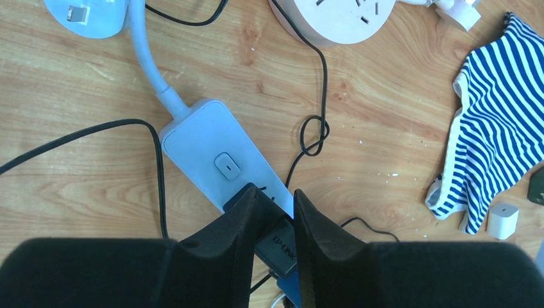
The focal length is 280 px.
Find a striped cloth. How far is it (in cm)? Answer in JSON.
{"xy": [495, 142], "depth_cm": 36.3}
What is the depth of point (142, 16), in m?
0.137
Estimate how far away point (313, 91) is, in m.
0.223
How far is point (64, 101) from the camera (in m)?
0.148
